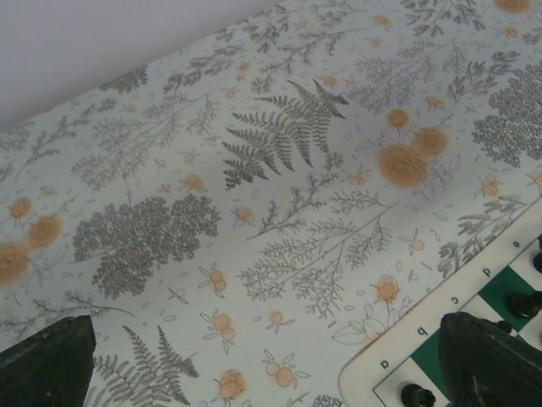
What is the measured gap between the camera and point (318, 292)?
0.294m

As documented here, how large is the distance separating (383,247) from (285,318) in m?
0.101

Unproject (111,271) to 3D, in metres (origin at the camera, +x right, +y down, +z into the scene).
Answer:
(-0.134, 0.057, 0.304)

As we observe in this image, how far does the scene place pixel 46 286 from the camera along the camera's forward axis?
299 mm

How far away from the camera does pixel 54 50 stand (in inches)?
13.93

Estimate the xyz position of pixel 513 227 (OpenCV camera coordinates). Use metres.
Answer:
(0.203, 0.020, 0.313)

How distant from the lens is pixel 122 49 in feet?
1.296

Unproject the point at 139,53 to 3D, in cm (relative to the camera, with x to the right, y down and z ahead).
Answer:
(-14.9, -17.1, 41.1)

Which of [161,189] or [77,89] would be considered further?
[77,89]

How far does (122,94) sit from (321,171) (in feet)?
0.761

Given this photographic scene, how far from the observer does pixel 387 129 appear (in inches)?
14.31

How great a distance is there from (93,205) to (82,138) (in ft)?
0.271

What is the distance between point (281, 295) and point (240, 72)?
246mm

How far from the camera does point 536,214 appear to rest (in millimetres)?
318

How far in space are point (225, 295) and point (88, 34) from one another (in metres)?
0.293

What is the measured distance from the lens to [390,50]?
16.25 inches

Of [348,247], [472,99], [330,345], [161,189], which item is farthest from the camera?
[472,99]

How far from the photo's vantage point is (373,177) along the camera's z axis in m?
0.340

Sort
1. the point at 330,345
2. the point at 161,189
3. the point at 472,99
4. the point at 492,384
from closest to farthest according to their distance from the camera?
the point at 492,384, the point at 330,345, the point at 161,189, the point at 472,99

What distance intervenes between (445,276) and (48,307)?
321mm

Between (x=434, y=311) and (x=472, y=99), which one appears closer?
(x=434, y=311)

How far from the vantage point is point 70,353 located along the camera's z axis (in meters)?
0.084

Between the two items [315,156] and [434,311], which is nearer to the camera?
[434,311]
